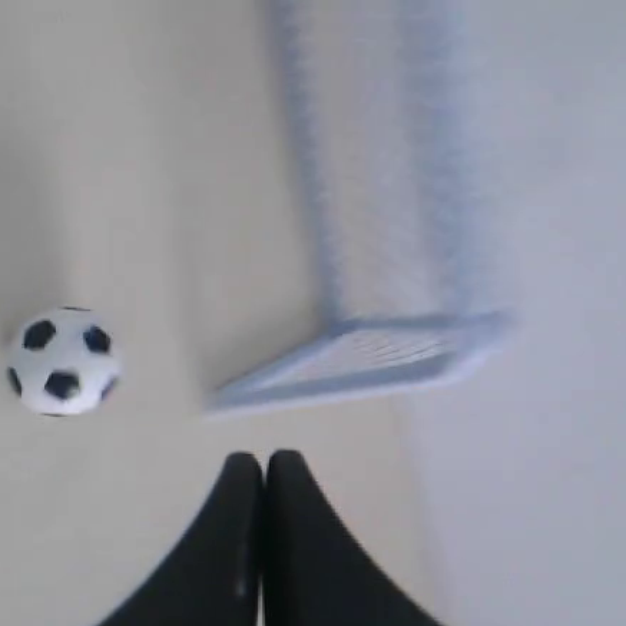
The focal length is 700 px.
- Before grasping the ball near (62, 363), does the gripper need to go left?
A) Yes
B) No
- A
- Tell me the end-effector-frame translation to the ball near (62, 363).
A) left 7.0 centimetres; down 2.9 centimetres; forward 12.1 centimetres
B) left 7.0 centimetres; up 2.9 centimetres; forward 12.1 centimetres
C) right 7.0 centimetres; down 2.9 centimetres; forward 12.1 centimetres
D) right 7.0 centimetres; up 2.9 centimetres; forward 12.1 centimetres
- A
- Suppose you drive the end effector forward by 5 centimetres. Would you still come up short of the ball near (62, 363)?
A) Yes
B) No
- A
